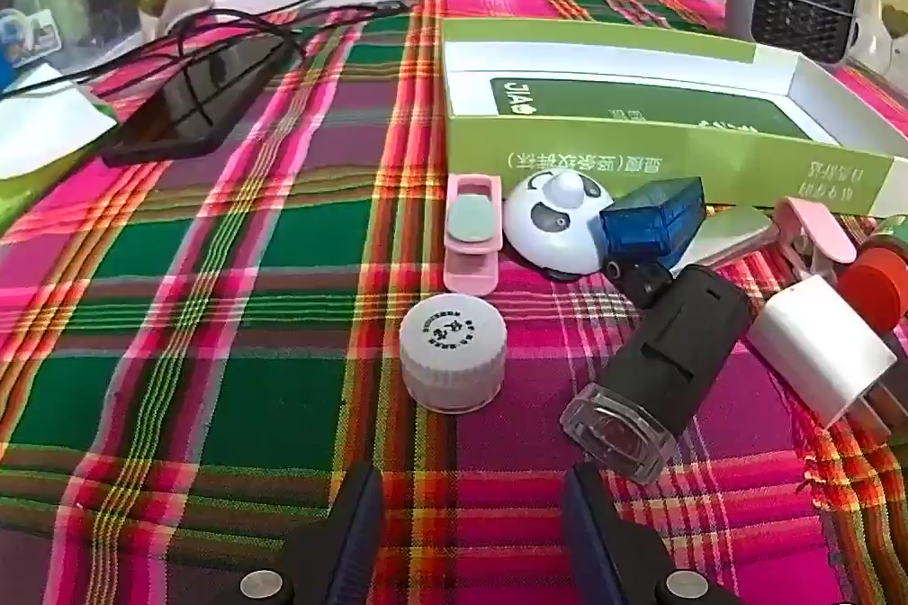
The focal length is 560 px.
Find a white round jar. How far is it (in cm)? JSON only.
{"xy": [454, 355], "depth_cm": 13.2}
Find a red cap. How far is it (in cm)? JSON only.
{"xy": [891, 266], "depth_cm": 14.5}
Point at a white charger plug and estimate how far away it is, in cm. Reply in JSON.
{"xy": [821, 358], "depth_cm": 13.2}
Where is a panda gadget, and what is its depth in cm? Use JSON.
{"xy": [554, 223], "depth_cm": 17.2}
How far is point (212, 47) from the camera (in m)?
0.337
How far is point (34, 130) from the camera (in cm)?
21.7
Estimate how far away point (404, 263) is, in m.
0.183
